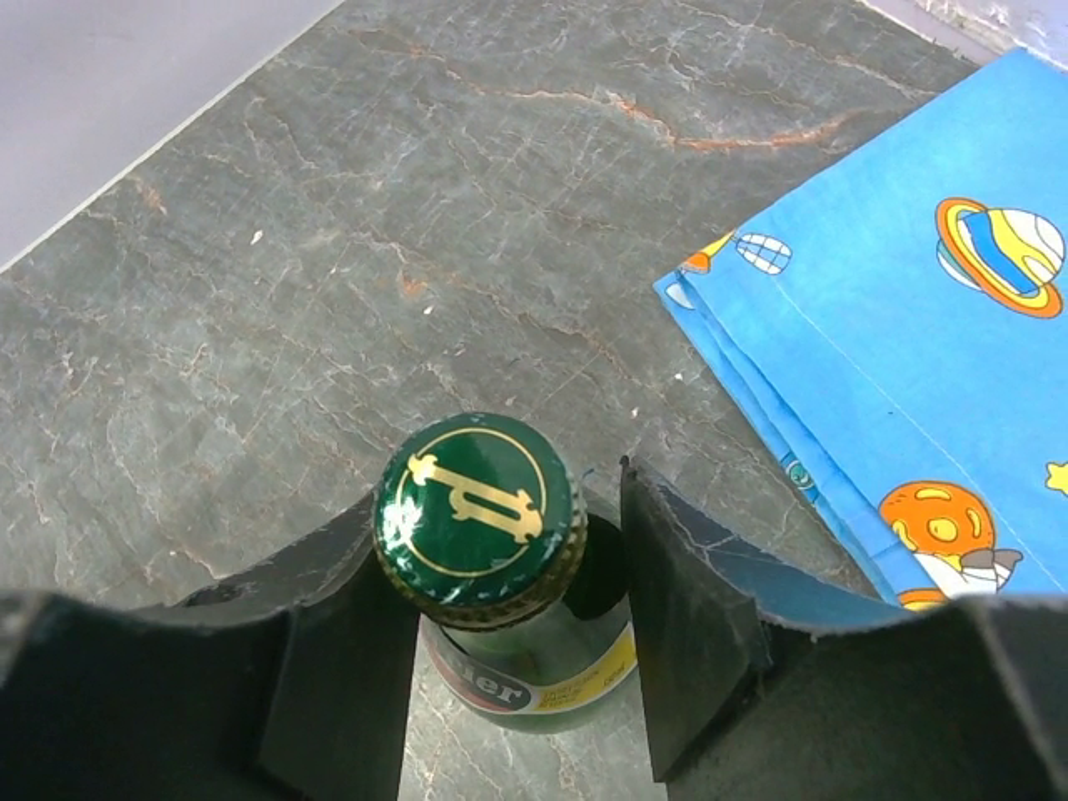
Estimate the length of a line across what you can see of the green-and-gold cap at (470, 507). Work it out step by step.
Physical size ≈ 3.1 cm
Edges: (430, 426), (525, 616)
Size in pixels = √((525 - 430)² + (616 - 426)²) = 212 px
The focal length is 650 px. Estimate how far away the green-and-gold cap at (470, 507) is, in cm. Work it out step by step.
Distance = focal length · physical size / size in pixels = 650 · 3.1 / 212 = 9.5 cm
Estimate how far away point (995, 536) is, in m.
0.211
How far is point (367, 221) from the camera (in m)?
0.373
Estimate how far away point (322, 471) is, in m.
0.318
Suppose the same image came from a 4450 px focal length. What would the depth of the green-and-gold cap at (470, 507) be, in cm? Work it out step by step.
Distance = focal length · physical size / size in pixels = 4450 · 3.1 / 212 = 65.1 cm
